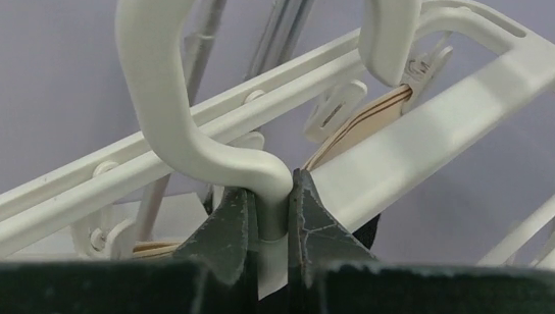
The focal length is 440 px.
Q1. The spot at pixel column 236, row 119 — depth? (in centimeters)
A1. 18.0 centimeters

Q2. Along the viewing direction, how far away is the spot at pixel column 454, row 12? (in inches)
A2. 8.8 inches

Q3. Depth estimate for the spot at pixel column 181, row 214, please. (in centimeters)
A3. 69.7 centimeters

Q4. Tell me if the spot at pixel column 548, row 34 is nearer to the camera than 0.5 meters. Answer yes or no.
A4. yes

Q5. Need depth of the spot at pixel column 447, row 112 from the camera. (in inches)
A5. 7.5 inches

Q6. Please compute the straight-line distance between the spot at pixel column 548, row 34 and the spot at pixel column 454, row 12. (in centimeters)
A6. 16.0 centimeters

